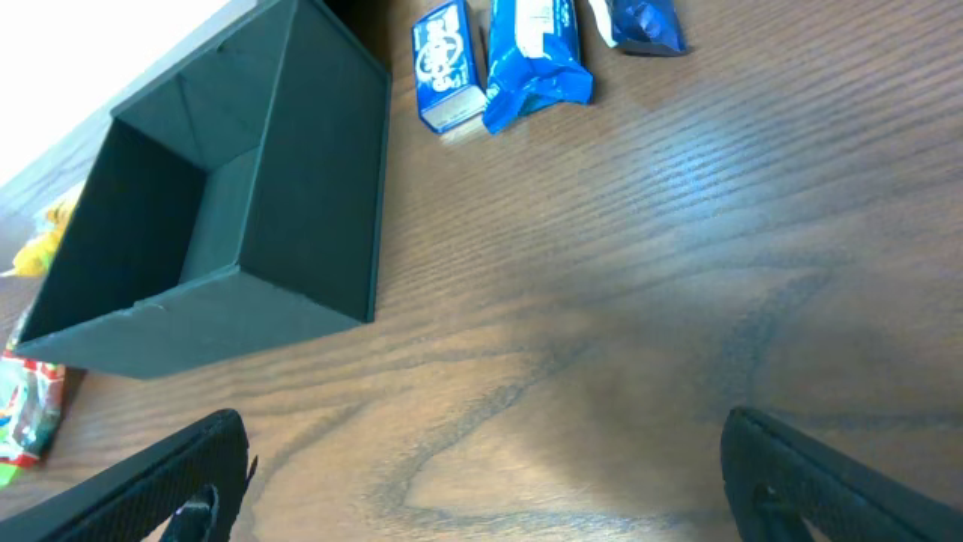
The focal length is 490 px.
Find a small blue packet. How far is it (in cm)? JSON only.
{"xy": [539, 77], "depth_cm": 22.6}
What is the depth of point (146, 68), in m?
0.651
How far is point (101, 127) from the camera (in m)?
0.645
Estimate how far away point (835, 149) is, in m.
0.172
